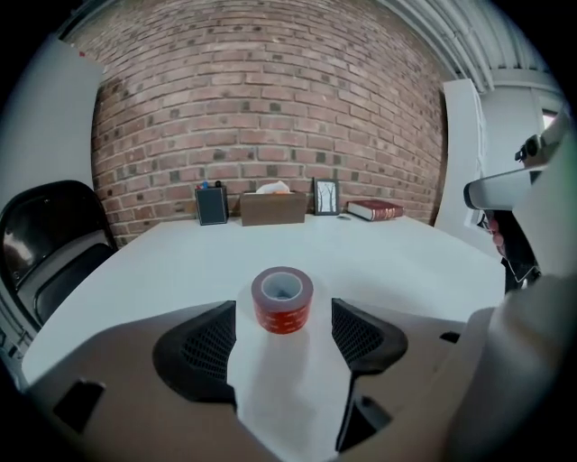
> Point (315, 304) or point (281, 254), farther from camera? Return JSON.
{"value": "point (281, 254)"}
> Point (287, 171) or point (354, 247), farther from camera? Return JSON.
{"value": "point (287, 171)"}
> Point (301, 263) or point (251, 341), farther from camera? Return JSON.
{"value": "point (301, 263)"}
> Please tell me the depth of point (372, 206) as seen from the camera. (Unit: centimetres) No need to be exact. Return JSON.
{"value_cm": 47}
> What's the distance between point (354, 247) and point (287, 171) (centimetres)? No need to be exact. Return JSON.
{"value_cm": 35}
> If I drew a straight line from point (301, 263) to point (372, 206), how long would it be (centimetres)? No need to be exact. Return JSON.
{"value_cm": 42}
